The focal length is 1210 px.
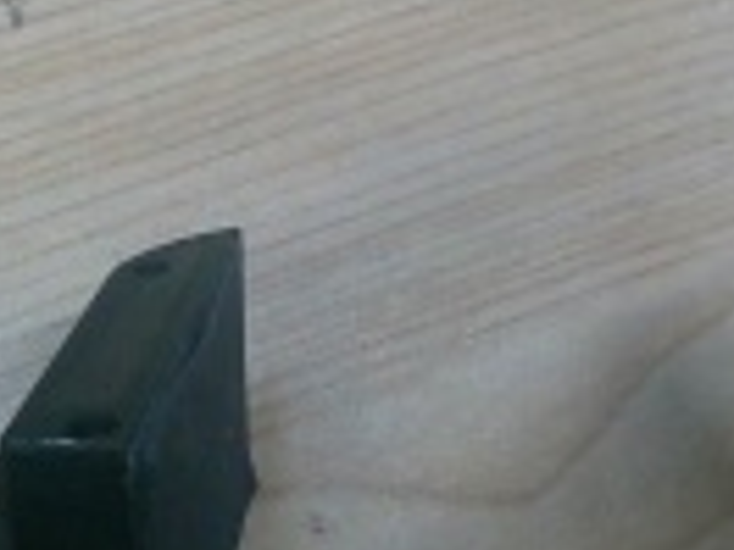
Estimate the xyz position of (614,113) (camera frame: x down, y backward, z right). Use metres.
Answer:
(-0.017, -0.127, 0.026)

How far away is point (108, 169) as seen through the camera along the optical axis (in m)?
0.123

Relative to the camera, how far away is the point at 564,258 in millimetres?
119

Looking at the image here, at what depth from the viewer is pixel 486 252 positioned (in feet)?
0.391

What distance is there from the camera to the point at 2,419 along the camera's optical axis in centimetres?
11.1

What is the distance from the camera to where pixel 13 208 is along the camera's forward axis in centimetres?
12.1

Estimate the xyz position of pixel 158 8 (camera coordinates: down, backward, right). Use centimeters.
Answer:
(-2.9, -13.2, -2.3)

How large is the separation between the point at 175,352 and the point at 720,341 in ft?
0.193

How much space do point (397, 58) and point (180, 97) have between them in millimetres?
23

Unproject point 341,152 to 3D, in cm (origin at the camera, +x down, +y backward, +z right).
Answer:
(-1.2, -12.4, -0.2)

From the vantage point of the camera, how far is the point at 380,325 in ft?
0.380

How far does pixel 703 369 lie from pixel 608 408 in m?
0.010

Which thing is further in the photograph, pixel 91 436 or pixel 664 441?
pixel 664 441

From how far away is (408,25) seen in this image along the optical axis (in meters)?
0.132

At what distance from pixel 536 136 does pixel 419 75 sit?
1.4 cm

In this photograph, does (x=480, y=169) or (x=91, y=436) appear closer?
(x=91, y=436)

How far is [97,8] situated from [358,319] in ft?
0.153

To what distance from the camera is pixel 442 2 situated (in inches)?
5.24

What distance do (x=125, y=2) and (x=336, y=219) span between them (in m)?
0.036

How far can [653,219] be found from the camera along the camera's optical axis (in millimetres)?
121
